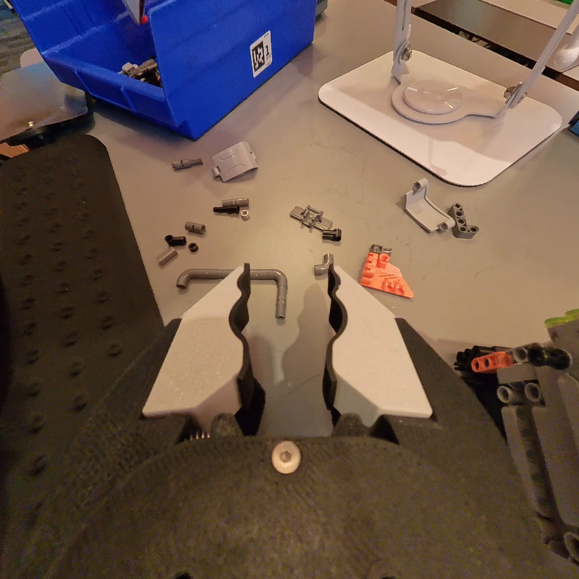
Figure out the depth difference between the spot at pixel x=80, y=58 and the closer grey table at x=313, y=156
Use cm. Answer in a sentence.
The spot at pixel x=80, y=58 is farther by 4.6 centimetres.
depth of the spot at pixel x=67, y=340
Use cm. Answer in a sentence.
Its depth is about 16.0 centimetres.
Measure how much further back the bent grey tube at x=269, y=276 is relative to the spot at pixel x=512, y=445. Use cm. Tell me briefly.
About 8.3 centimetres further away.
Tell me which of the spot at pixel x=241, y=472 and the orange panel at x=385, y=279 is more distant from the lens. Answer in a sentence.
The orange panel at x=385, y=279 is deeper.
